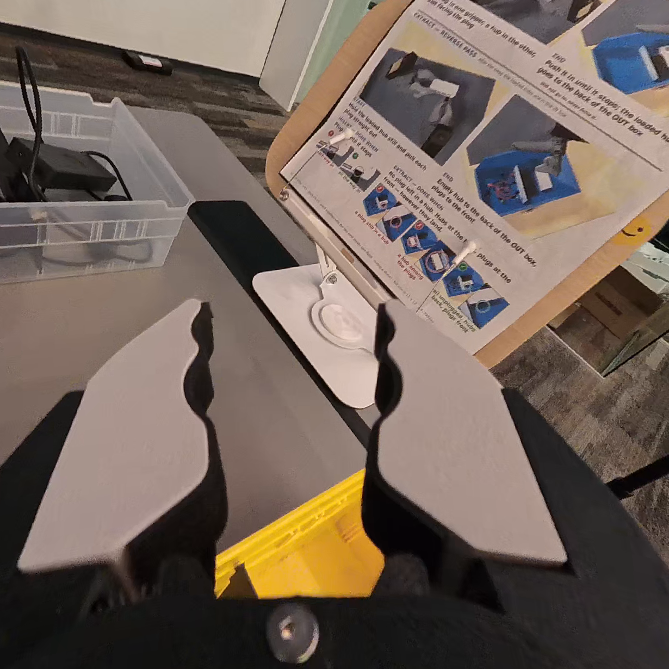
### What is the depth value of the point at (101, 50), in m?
The point at (101, 50) is at a depth of 2.57m.

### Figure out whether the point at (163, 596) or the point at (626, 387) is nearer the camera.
In the comparison between the point at (626, 387) and the point at (163, 596), the closer to the camera is the point at (163, 596).

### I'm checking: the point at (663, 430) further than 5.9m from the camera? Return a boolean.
False

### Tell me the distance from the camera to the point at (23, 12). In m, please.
Seen from the camera, the point at (23, 12) lies at a depth of 2.16m.

